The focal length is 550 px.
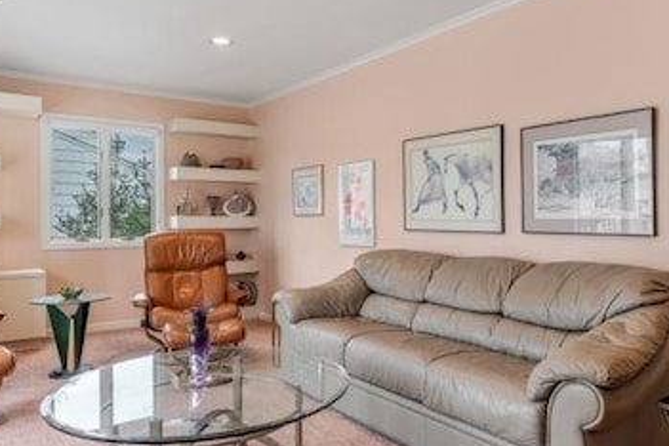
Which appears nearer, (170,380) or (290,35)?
(170,380)

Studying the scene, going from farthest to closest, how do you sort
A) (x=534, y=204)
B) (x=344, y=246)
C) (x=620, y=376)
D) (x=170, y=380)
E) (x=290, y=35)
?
(x=344, y=246) > (x=290, y=35) > (x=534, y=204) > (x=170, y=380) > (x=620, y=376)

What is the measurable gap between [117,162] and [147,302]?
88.0 inches

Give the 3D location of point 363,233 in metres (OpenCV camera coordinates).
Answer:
(0.26, 0.09, 4.76)

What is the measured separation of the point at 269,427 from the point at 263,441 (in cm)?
45

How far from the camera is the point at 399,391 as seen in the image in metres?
2.78

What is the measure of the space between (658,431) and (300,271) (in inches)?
151

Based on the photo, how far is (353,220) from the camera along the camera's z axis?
16.0 feet

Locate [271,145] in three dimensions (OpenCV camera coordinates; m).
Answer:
(-0.69, -0.86, 6.19)

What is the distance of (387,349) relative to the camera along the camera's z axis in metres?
2.93

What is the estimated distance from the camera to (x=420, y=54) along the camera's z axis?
4133 millimetres

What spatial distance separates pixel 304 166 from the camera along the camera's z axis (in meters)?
5.59

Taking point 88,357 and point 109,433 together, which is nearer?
point 109,433

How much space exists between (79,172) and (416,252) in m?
3.65

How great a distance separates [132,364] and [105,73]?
3340 millimetres

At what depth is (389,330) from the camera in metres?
3.36

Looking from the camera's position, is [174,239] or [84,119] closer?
[174,239]

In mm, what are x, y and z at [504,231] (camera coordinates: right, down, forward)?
(1106, 56, 3473)

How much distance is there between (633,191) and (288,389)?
2008 mm

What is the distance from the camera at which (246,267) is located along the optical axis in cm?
625

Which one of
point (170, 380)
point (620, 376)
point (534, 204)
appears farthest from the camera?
point (534, 204)

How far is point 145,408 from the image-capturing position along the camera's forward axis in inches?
91.6

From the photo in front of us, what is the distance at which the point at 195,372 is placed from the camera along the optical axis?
266 cm
